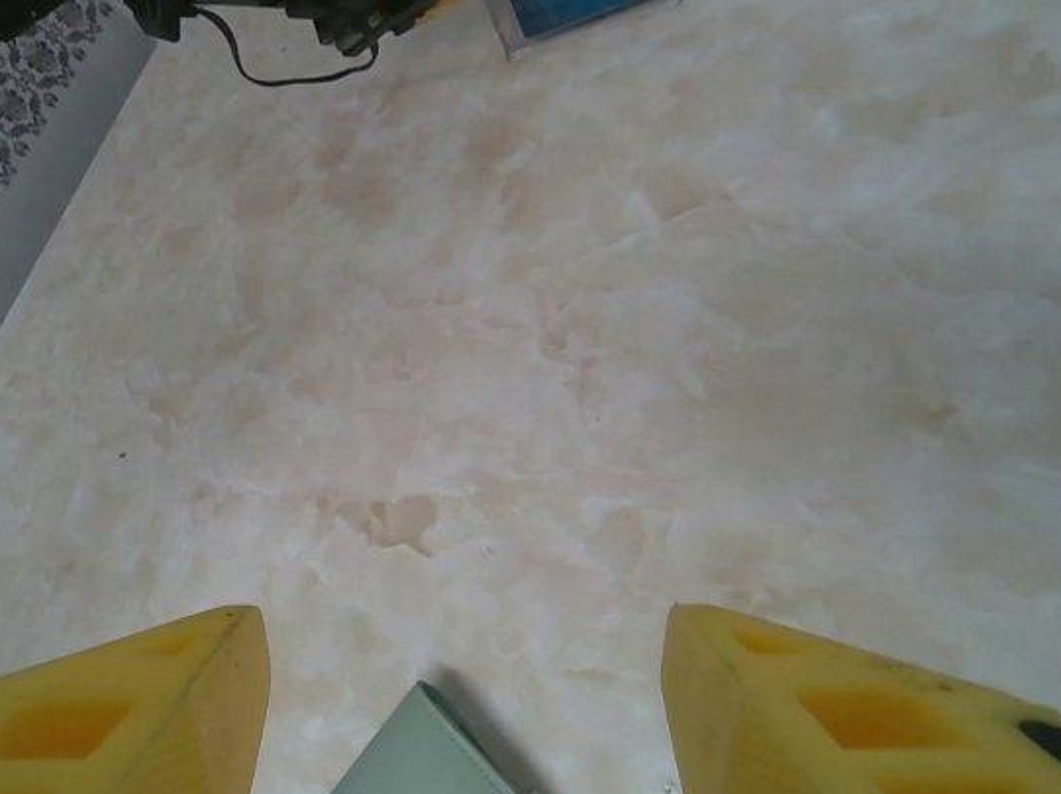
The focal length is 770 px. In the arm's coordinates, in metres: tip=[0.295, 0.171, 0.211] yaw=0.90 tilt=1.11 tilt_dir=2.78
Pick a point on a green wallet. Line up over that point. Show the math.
Green wallet: at (424, 765)
Spot straight below the gripper: (803, 760)
Error right in the picture ~ -0.130 m
Error up in the picture ~ 0.004 m
Picture right, in the arm's axes = (cos(yaw), sin(yaw)) = (cos(0.90), sin(0.90)) = (0.622, 0.783)
Picture up, in the arm's axes = (-sin(yaw), cos(yaw)) = (-0.783, 0.622)
Move = error right * picture right + error up * picture up = -0.130 * (0.622, 0.783) + 0.004 * (-0.783, 0.622) = (-0.084, -0.099) m
Goal = tip + move = (0.295, 0.171) + (-0.084, -0.099) = (0.211, 0.072) m
Length of the move = sqrt((-0.084)**2 + (-0.099)**2) = 0.130 m
Lined up before moving (within 0.02 m)? 0.130 >= 0.02, so no
